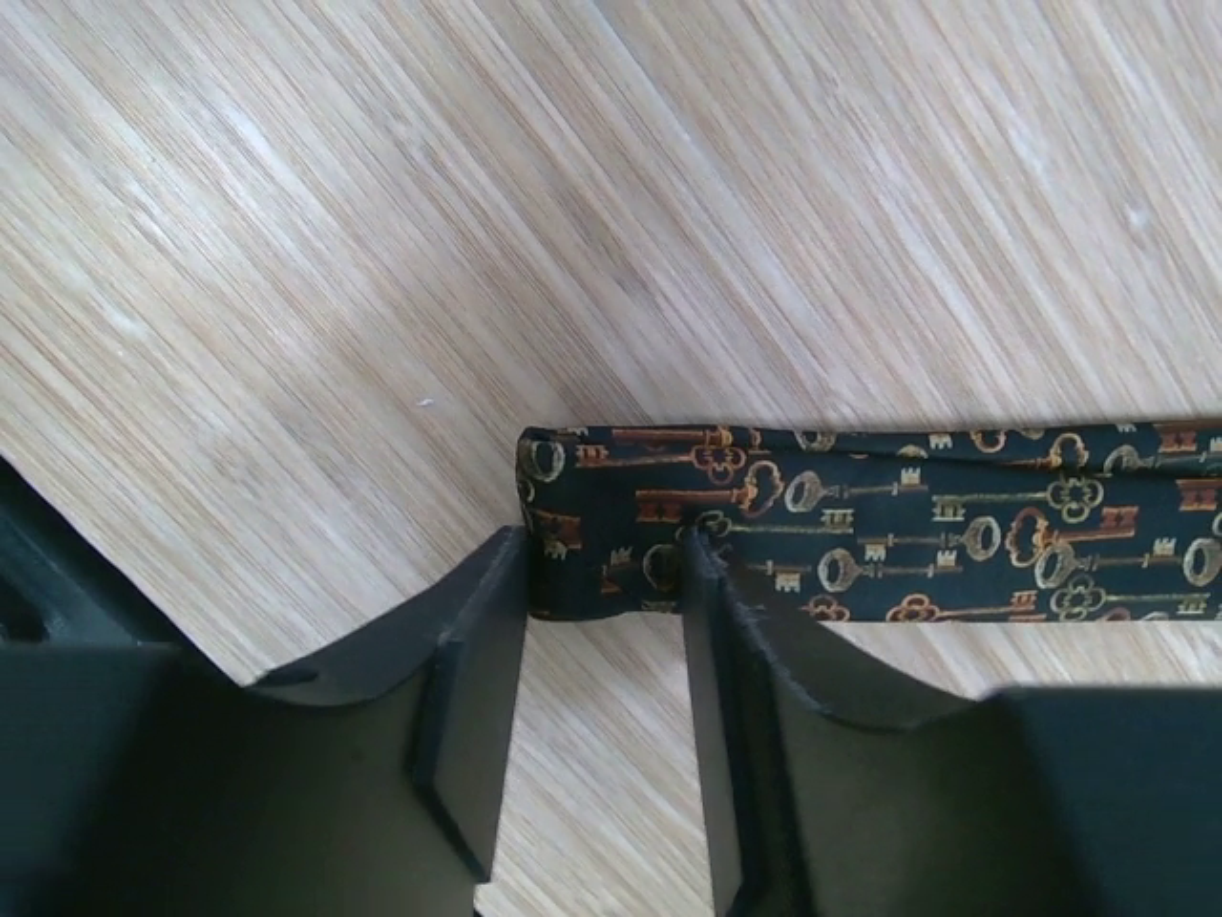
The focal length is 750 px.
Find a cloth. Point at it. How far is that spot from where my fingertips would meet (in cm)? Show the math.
Where the fingertips would meet: pixel (599, 548), depth ≈ 14.9 cm
Cloth: pixel (1066, 524), depth ≈ 15.8 cm
Ahead = object depth - fingertip depth = 15.8 - 14.9 = 0.9 cm
Right of the fingertips ≈ 9.9 cm
Down from the fingertips ≈ -0.4 cm
Total distance = √(ahead² + right² + down²) = √(0.9² + 9.9² + (-0.4)²) = 9.9 cm
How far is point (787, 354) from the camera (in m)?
0.151
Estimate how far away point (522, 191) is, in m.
0.139
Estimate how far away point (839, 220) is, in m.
0.147
